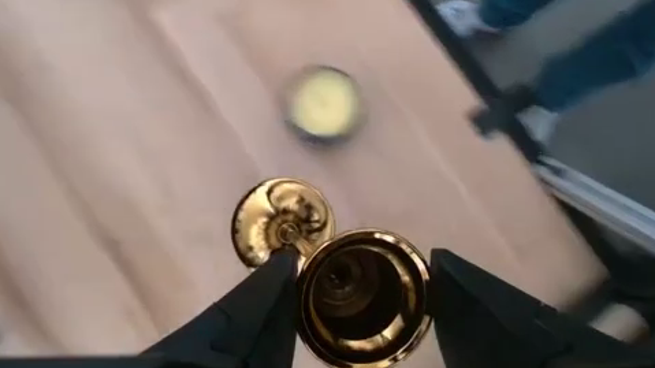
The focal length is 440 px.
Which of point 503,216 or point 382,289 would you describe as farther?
point 503,216

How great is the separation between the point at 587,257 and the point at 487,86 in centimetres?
17.4

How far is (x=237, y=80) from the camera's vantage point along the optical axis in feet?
1.269

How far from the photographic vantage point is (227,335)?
0.209ft

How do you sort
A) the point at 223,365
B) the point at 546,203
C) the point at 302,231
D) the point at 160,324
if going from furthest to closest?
the point at 546,203
the point at 160,324
the point at 302,231
the point at 223,365

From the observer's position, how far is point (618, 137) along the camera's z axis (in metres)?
1.083

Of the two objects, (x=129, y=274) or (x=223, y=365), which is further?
(x=129, y=274)

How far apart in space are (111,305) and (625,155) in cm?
116.9

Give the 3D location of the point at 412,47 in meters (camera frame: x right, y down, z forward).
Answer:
(0.076, -0.123, 0.402)

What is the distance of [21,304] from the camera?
0.350 metres

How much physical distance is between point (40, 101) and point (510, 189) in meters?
0.411

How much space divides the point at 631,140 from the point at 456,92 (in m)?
0.937

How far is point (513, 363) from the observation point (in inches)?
2.61

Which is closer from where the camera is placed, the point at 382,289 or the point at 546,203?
the point at 382,289

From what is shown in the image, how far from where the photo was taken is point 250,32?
39.4cm

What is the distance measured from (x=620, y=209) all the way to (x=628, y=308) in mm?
88

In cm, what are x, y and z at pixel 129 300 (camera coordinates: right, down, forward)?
(-16.1, 9.4, 35.5)

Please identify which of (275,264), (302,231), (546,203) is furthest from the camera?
(546,203)

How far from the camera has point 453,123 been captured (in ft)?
1.290

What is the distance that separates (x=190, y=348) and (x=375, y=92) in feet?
1.161

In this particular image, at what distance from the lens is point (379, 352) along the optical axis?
0.338ft

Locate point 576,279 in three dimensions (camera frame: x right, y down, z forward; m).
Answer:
(0.215, 0.083, 0.378)

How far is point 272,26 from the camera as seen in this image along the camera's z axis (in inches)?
15.60
